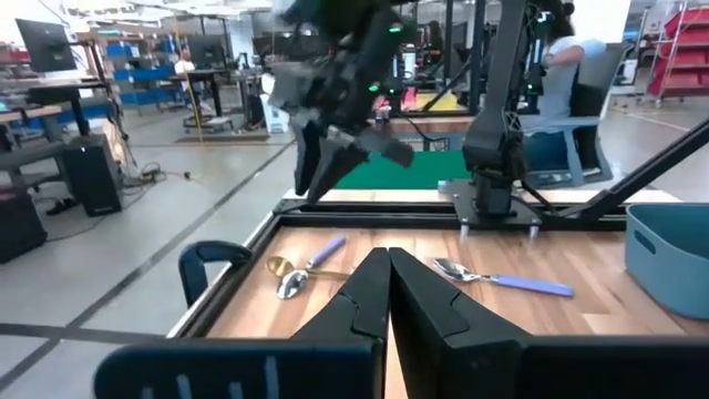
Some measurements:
Tell me: the point at (392,170) or the point at (275,310), which is nearer the camera? the point at (275,310)
Work out how much farther the point at (234,147) lies from the camera than the point at (203,232) does. A rough figure will do. 2.4 meters
Tell me the distance from the viewpoint to the point at (593,309). A rough figure will do. 0.4 meters
